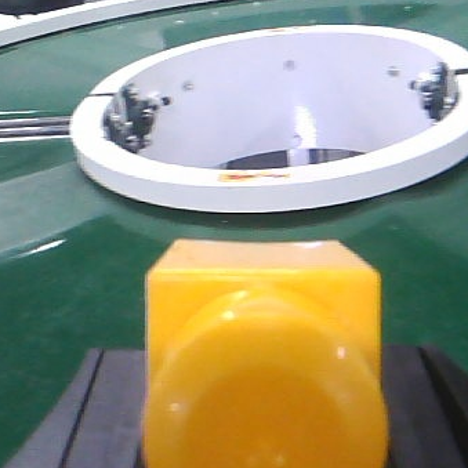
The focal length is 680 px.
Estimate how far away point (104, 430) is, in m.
0.100
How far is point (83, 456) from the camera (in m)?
0.095
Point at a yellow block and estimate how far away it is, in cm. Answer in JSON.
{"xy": [265, 416], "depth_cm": 8.6}
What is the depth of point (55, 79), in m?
1.265
